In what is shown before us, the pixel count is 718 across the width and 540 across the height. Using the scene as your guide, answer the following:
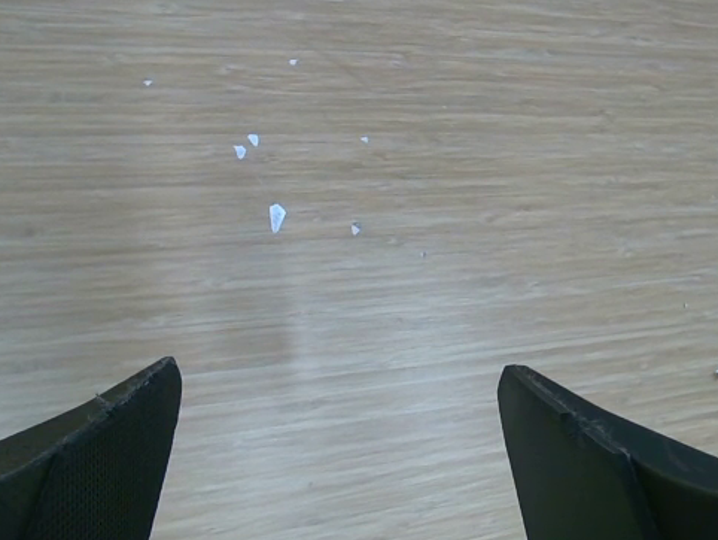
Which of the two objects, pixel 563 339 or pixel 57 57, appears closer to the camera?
pixel 57 57

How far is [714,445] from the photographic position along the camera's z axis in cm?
42.1

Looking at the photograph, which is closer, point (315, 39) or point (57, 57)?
point (57, 57)

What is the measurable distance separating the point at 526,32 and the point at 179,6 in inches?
8.53

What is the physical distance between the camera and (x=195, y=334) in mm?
319

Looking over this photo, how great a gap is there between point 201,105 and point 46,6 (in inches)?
3.51

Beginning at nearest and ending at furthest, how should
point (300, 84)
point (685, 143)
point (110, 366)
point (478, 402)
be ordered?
1. point (110, 366)
2. point (300, 84)
3. point (478, 402)
4. point (685, 143)

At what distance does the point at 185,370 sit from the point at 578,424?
25.6 centimetres

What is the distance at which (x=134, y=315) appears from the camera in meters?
0.310

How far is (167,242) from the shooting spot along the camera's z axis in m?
0.317

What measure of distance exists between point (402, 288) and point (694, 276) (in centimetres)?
22.7

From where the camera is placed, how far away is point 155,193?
1.037 feet

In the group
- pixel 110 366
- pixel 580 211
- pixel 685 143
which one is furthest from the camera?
pixel 685 143

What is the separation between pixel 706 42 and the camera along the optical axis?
432 millimetres

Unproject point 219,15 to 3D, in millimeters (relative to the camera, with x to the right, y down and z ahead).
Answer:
(-77, -141, 331)

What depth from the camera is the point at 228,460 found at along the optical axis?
32.0 centimetres

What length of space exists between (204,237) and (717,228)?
364 mm

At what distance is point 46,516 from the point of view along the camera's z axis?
0.080 metres

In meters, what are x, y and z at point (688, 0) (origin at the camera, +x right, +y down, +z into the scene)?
(0.238, -0.194, 0.429)

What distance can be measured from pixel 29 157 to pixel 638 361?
1.303 feet

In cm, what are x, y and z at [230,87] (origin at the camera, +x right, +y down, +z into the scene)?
(-7.2, -10.1, 33.0)

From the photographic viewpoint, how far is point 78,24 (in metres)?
0.309
